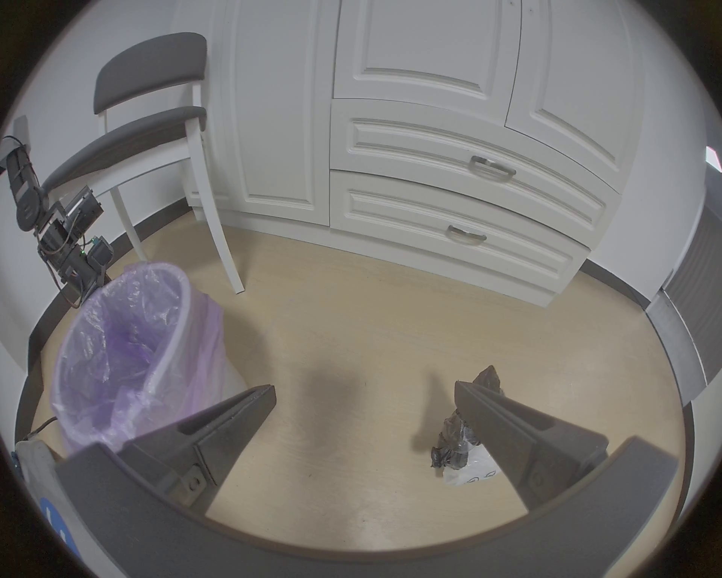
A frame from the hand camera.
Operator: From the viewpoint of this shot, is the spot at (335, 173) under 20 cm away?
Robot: No.
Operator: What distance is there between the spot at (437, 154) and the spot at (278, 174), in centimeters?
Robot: 46 cm.
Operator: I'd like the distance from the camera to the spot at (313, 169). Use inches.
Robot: 19 in.
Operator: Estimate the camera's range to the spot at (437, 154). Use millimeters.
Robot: 376 mm.
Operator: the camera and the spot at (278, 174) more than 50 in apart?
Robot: No.
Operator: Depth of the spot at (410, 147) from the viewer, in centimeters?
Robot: 39 cm.
